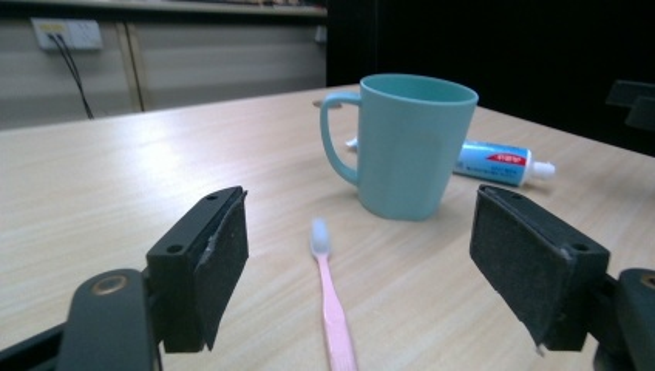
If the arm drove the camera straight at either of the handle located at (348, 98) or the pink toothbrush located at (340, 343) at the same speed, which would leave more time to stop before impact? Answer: the handle
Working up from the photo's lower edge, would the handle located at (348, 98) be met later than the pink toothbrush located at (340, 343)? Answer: yes
